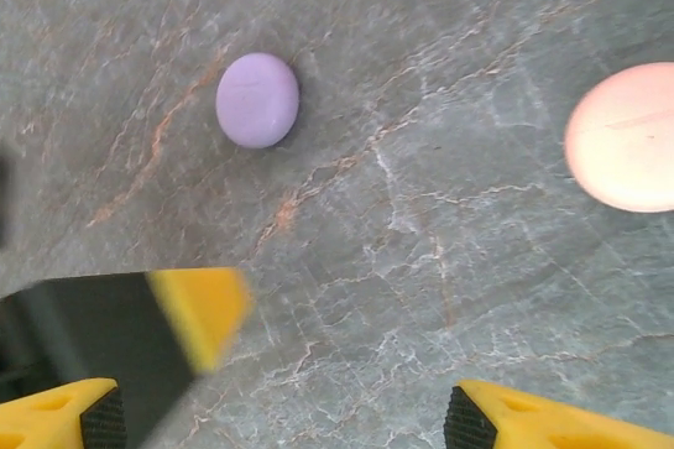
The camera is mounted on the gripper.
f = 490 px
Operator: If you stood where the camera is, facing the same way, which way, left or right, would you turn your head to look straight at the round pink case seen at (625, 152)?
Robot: Right.
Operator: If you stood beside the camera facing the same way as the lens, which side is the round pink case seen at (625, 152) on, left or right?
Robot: Right.
